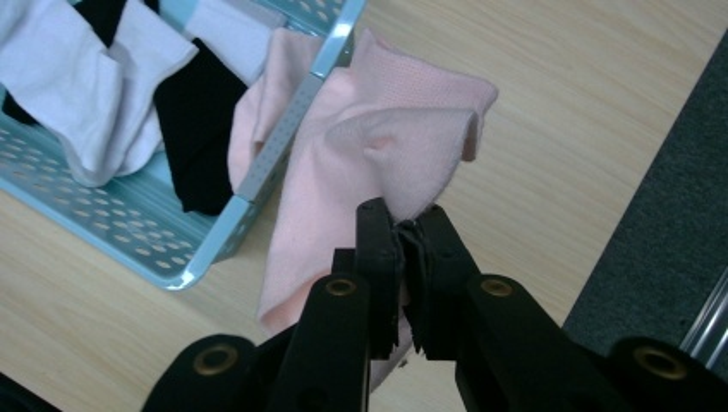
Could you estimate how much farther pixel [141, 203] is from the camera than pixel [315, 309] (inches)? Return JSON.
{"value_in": 8.8}
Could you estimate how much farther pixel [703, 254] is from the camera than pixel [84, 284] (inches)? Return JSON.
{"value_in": 24.2}
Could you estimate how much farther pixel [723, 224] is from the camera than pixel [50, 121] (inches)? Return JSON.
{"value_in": 24.7}
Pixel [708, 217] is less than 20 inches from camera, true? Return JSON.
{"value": false}
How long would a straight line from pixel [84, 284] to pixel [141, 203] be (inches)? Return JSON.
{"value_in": 3.1}
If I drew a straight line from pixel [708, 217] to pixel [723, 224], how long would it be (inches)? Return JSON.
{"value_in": 1.5}
